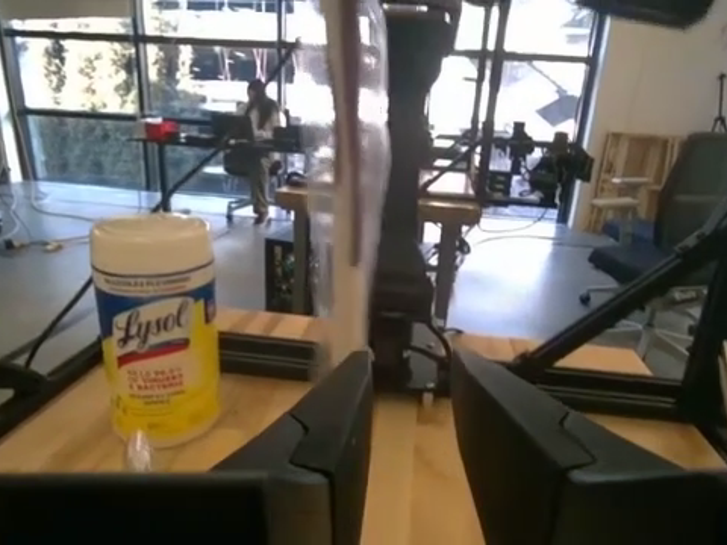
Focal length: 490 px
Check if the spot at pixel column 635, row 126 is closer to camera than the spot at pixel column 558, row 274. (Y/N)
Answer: N
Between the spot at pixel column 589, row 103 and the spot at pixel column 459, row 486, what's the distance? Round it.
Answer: Roughly 15 feet in a straight line.
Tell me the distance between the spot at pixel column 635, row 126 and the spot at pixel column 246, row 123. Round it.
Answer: Roughly 11 feet in a straight line.
